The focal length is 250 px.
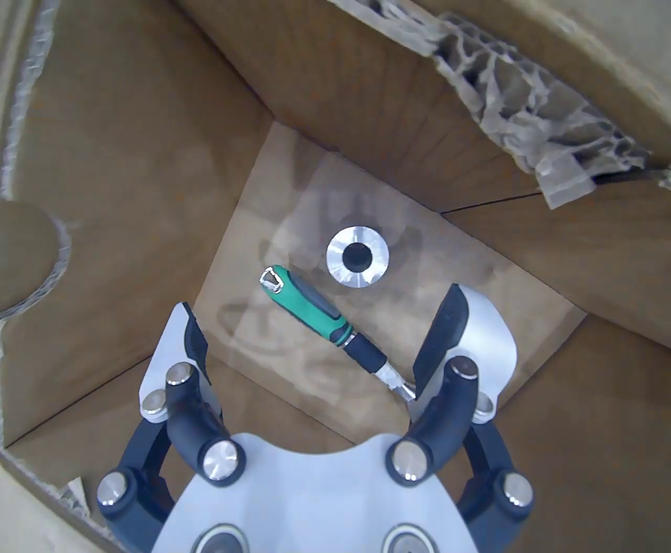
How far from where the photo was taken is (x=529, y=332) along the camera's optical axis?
201mm

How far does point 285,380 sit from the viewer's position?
0.254m

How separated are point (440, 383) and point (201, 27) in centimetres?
16.8

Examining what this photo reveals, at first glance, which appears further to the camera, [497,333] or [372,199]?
[372,199]

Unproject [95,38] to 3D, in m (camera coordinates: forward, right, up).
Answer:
(0.072, -0.073, 0.079)

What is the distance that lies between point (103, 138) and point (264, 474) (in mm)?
130

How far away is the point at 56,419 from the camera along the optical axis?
14.6 centimetres

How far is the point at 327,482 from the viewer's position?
0.055 metres

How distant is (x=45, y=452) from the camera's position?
0.129 meters

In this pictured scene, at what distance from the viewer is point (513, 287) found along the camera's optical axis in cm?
19.4

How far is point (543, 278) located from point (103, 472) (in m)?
0.313

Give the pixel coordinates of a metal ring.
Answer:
(358, 256)

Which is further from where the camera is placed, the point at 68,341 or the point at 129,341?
the point at 129,341

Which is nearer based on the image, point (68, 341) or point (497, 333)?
point (497, 333)

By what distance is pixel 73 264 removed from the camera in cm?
11.5

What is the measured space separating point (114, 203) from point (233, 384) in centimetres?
18.3

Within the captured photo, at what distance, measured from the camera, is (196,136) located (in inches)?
5.32

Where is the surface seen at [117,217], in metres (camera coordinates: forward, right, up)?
(0.121, -0.100, 0.031)
